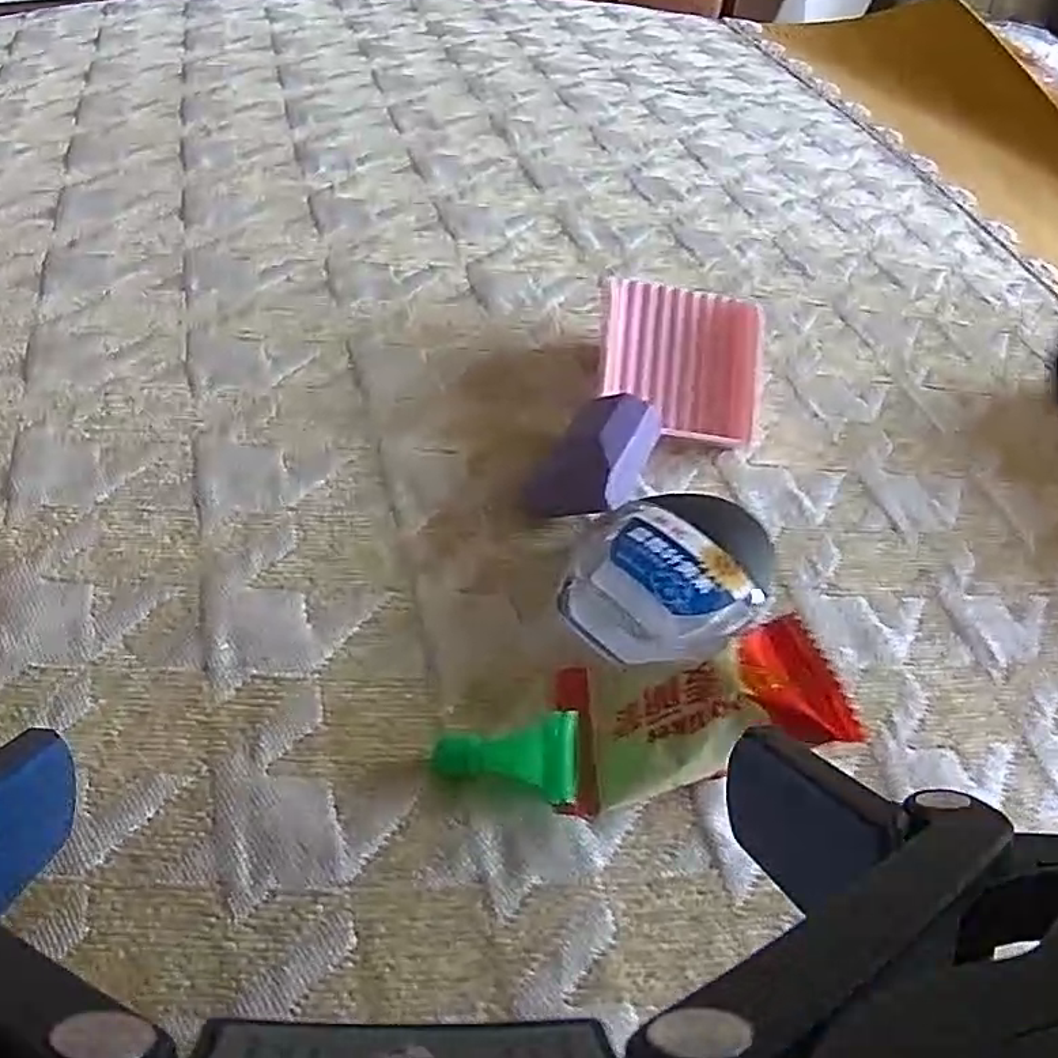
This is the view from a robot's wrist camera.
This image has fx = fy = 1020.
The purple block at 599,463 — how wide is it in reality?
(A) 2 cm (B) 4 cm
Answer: A
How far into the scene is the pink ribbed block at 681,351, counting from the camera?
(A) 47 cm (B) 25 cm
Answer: B
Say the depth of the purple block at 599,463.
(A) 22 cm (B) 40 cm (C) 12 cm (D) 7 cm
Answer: A
